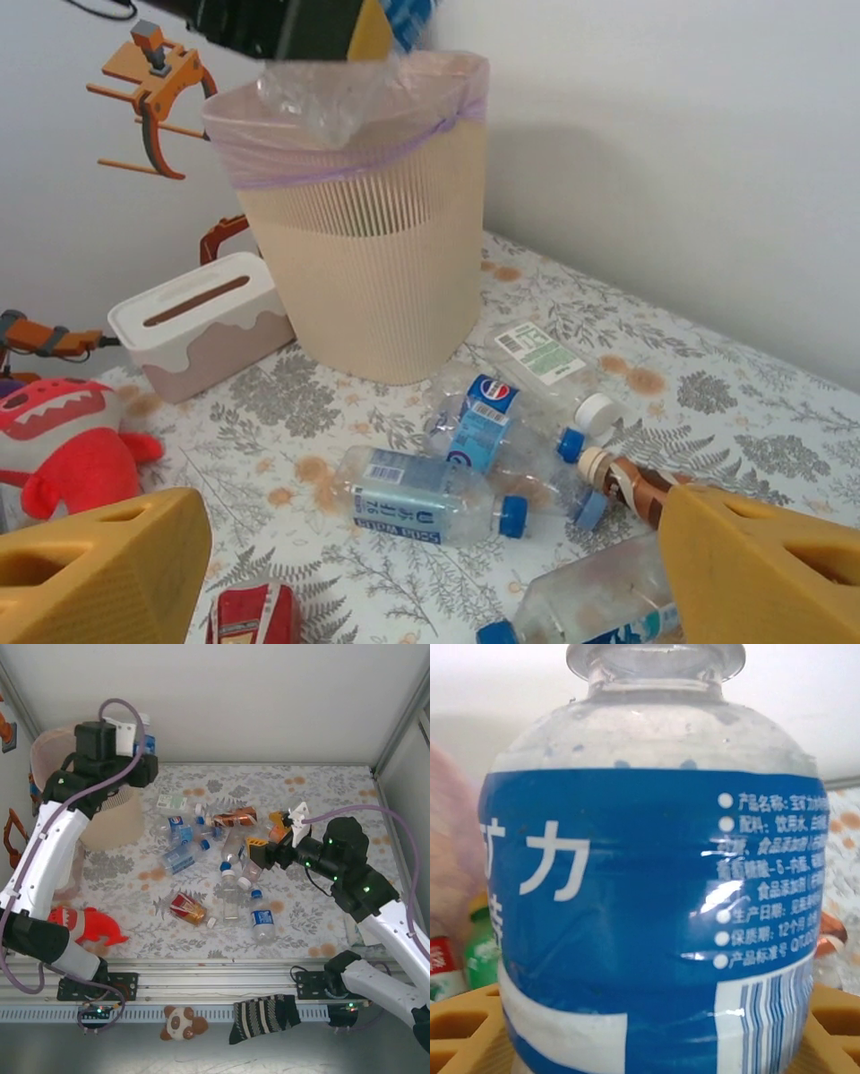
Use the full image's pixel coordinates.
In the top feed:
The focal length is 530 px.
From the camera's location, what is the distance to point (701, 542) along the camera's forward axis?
82 mm

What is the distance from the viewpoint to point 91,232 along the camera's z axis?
2.179 feet

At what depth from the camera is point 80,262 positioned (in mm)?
672

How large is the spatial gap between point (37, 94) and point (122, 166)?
108mm

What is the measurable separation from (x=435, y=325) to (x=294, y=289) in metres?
0.156

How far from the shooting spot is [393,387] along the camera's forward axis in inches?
23.73

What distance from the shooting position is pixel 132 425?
591 mm

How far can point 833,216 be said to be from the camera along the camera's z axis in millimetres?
524

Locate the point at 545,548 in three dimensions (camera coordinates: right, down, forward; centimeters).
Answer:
(9.5, 18.7, 43.4)

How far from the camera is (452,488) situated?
0.428m

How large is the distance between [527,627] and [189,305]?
1.640ft

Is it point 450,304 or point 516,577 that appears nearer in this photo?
point 516,577

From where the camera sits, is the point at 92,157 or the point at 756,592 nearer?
the point at 756,592

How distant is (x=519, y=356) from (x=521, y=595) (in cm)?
23.6

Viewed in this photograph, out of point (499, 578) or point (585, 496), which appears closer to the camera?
point (499, 578)

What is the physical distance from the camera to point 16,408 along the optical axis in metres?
0.490

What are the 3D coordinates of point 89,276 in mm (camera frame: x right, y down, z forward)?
(-447, -57, 686)
